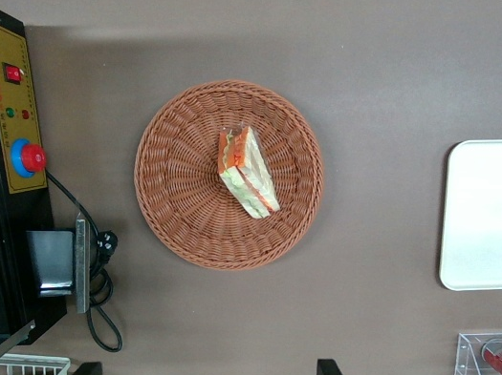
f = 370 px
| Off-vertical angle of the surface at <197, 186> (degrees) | 89 |
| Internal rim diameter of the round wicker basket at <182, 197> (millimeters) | 272 |
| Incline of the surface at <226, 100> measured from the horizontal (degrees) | 55 |
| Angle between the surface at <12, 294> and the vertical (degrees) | 41 |
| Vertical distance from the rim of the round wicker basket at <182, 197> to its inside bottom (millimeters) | 43 |
